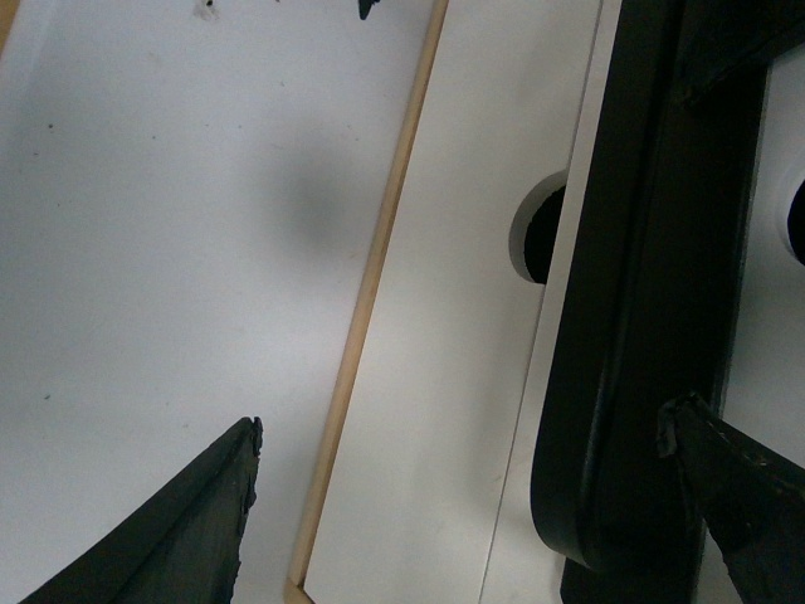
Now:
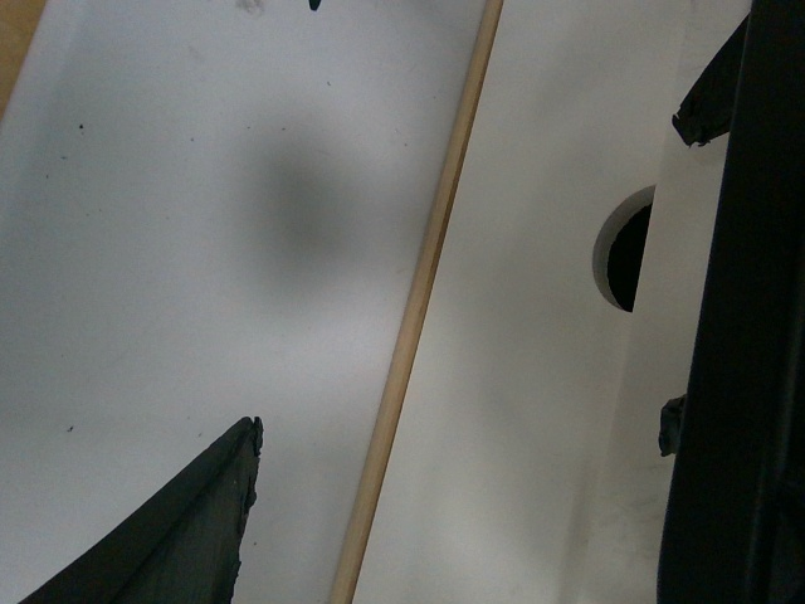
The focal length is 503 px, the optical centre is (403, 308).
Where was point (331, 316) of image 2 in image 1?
[288, 296]
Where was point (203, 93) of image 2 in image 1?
[163, 94]
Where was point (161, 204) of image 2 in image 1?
[127, 195]
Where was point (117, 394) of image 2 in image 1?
[90, 366]
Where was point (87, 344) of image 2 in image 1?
[61, 321]
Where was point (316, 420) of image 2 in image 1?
[276, 392]
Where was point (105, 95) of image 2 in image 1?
[72, 96]
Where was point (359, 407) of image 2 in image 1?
[316, 379]
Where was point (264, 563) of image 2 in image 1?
hidden
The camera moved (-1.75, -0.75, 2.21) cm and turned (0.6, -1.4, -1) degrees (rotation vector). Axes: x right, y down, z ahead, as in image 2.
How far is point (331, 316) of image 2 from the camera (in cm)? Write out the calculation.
Match in image 1: (288, 296)
Lens distortion: small
Without the rotation = (288, 296) rotated by (-0.6, 1.4, 1) degrees = (301, 299)
Shift in x = 301 - 331 = -30 px
Pixels from centre = 301 - 403 = -102 px
Depth = (focal length × move right - pixels from centre × move ahead) / shift = (503 × (-1.75) - (-102) × 2.21) / (-30) = (-880.25 - (-225.42)) / (-30) = -654.83 / (-30) = 21.8 cm
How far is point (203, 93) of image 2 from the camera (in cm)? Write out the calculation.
Match in image 1: (163, 94)
Lens distortion: small
Without the rotation = (163, 94) rotated by (-0.6, 1.4, 1) degrees = (183, 99)
Shift in x = 183 - 203 = -20 px
Pixels from centre = 183 - 403 = -220 px
Depth = (focal length × move right - pixels from centre × move ahead) / shift = (503 × (-1.75) - (-220) × 2.21) / (-20) = (-880.25 - (-486.2)) / (-20) = -394.05 / (-20) = 19.7 cm
